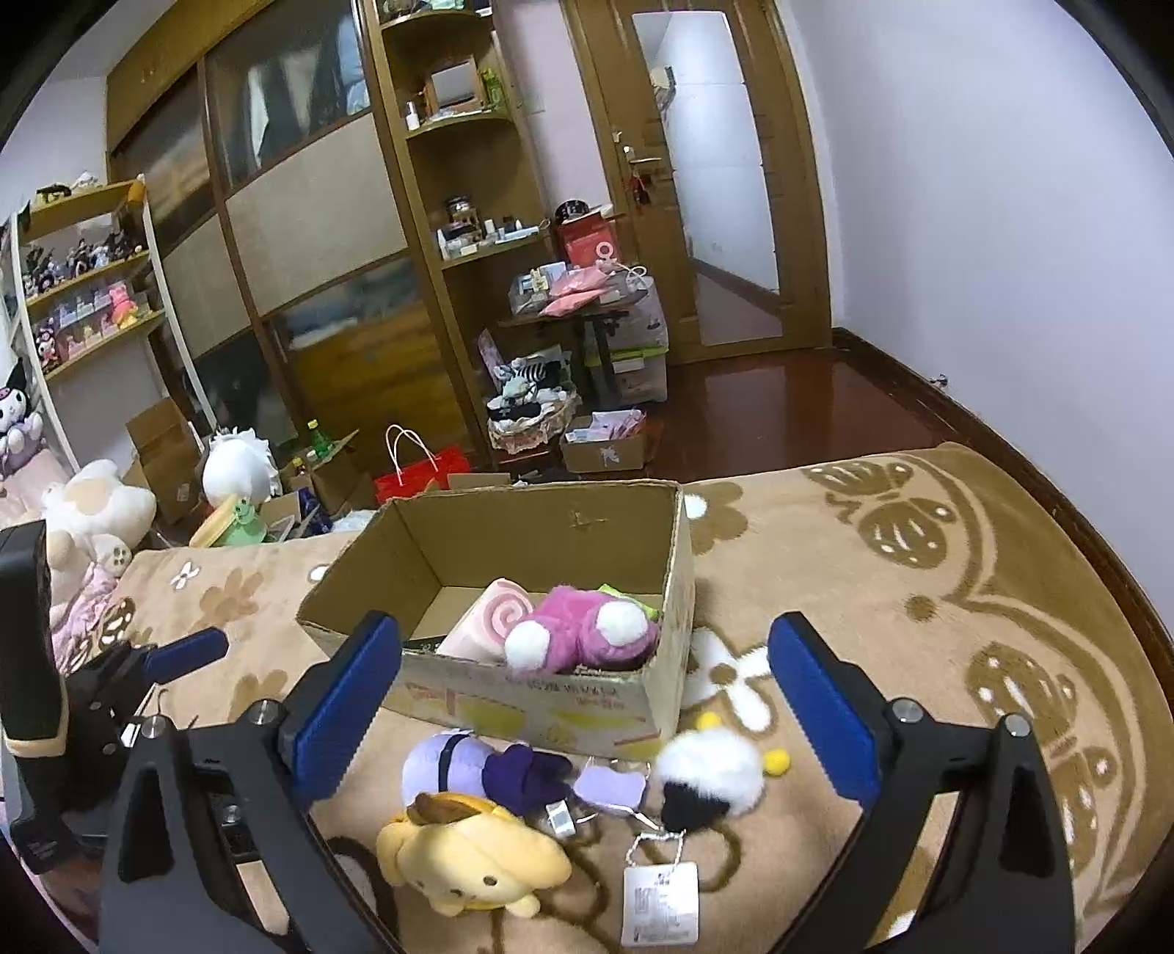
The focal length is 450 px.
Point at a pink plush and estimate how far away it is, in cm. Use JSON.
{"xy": [577, 627], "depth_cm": 19.0}
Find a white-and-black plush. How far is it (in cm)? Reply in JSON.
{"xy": [711, 770], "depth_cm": 19.0}
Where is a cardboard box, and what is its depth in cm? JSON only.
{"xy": [425, 558], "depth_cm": 39.8}
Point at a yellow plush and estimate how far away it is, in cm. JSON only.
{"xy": [458, 849], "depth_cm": 15.7}
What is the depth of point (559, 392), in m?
1.401
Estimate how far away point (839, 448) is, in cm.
126.3
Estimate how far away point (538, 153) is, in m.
1.431
